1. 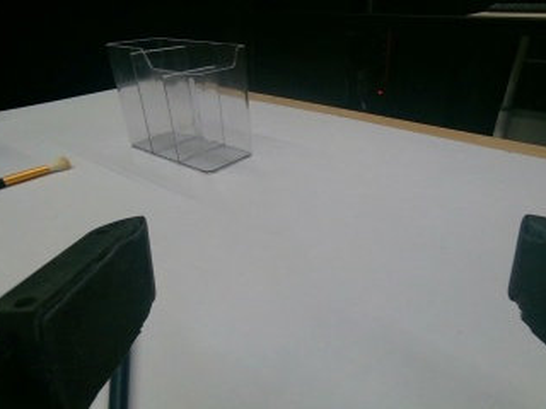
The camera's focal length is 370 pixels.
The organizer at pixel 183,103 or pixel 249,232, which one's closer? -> pixel 249,232
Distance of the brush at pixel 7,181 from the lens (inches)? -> 12.9
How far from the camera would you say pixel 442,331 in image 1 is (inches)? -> 6.8
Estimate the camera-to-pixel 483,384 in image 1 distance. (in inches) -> 5.8
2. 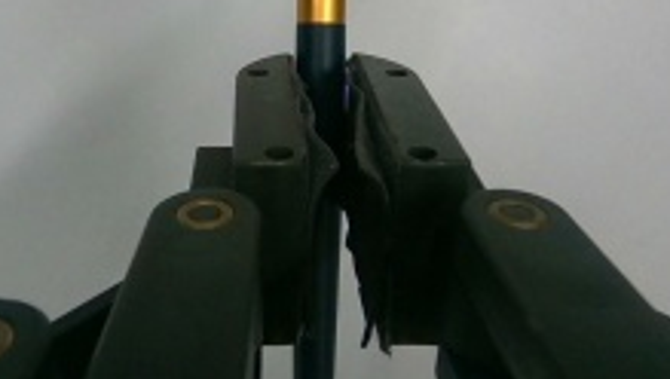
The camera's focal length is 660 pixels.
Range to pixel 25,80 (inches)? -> 5.5
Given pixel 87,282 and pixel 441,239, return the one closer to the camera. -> pixel 441,239
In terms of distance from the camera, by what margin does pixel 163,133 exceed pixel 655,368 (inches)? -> 3.7
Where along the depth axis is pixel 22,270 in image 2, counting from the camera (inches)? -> 5.6
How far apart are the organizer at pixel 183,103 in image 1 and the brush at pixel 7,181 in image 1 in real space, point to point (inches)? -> 6.5
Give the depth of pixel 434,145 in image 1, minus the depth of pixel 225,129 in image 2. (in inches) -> 9.1
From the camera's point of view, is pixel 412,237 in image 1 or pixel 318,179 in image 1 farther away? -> pixel 318,179 in image 1
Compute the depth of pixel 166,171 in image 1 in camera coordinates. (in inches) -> 13.6
